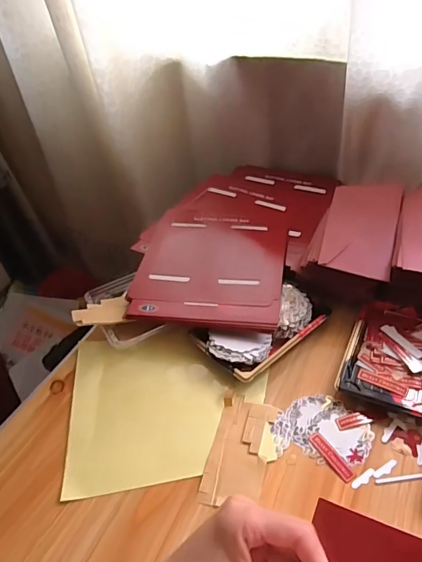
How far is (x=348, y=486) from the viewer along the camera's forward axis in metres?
0.393

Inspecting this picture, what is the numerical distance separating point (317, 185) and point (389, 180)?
12.7cm

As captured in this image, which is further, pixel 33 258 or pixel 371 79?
pixel 33 258

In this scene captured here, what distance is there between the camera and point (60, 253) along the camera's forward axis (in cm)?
132.0

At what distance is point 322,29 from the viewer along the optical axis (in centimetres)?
67.0

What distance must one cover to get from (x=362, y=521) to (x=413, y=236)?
15.31 inches

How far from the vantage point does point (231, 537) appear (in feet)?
0.810

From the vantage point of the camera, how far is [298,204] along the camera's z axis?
732 mm

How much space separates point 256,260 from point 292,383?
0.644 feet

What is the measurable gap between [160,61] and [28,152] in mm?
491

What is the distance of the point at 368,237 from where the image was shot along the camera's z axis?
0.564 meters

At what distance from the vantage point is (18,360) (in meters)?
1.188

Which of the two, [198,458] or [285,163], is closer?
[198,458]

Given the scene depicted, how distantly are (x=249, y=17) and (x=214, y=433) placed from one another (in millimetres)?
656

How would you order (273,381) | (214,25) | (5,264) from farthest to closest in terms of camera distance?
1. (5,264)
2. (214,25)
3. (273,381)

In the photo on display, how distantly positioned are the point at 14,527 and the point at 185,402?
8.14 inches

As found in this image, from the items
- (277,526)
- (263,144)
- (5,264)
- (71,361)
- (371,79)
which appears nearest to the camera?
(277,526)

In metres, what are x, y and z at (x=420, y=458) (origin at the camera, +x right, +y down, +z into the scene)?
(0.214, 0.182, 0.403)

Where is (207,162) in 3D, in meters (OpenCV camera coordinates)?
(-0.006, -0.244, 0.899)

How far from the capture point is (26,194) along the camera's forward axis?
1.197m

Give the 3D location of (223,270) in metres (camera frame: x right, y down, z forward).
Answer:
(0.018, -0.014, 0.605)

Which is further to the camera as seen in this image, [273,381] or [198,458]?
[273,381]

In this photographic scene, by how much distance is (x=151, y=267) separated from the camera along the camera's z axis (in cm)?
61.3
